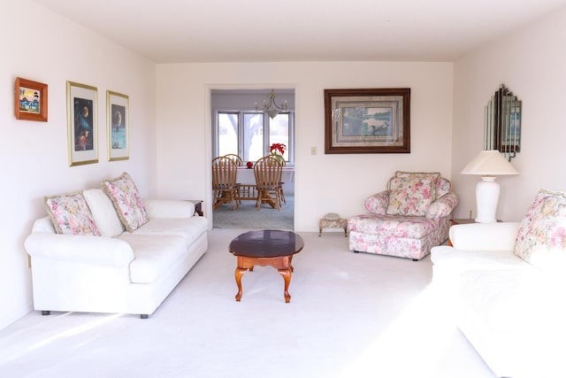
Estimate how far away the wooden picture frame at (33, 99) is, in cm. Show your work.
Edge pixels: (30, 79), (30, 121)
Physical size ≈ 29.6 cm
Apparent size = 121 - 79 = 42 px
Focal length ≈ 480 px
Distance = focal length * physical size / apparent size = 480 * 29.6 / 42 = 338.3 cm
